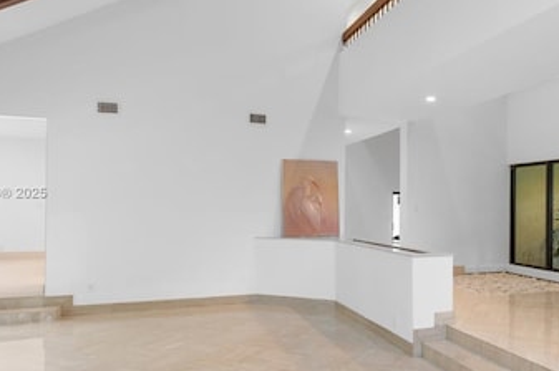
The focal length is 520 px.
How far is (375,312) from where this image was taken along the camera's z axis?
5677mm

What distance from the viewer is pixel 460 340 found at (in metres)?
4.61

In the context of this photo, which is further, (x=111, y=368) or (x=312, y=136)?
(x=312, y=136)

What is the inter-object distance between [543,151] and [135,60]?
253 inches

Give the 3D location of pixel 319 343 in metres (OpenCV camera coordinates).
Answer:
(0.43, 1.65, 5.39)

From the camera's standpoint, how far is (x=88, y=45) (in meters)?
7.24

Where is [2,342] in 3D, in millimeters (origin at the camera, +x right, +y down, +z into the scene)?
(-2863, 1662, 6015)

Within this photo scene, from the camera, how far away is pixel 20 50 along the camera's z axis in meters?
7.09

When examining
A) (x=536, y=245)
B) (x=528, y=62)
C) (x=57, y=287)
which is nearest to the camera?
(x=528, y=62)

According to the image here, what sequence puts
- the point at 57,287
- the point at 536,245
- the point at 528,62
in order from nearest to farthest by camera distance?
the point at 528,62, the point at 57,287, the point at 536,245

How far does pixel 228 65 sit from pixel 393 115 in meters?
2.52

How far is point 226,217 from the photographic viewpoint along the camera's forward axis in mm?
7566

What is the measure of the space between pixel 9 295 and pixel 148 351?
2905mm

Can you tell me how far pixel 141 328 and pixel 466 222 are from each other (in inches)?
214

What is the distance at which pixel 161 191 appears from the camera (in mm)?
7397

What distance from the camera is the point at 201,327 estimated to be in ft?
20.6

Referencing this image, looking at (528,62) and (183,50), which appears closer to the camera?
(528,62)

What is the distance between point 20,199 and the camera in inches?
487

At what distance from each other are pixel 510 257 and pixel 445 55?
5.46 metres

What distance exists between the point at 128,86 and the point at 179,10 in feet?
4.18

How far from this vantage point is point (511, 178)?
8.91 m

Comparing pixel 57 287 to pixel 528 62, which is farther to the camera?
pixel 57 287

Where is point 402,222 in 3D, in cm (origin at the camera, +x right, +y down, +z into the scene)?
(205, 62, 837)
